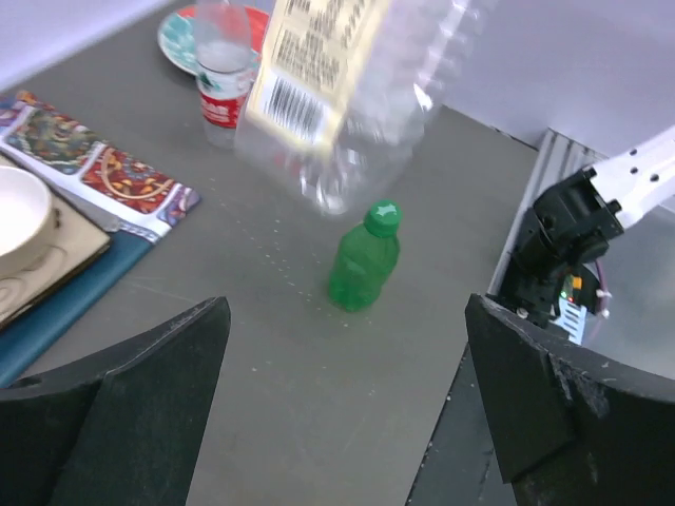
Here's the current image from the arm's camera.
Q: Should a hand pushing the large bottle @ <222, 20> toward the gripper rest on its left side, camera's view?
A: yes
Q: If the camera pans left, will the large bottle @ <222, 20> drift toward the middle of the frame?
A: yes
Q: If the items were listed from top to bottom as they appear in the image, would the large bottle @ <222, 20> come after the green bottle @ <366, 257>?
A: no
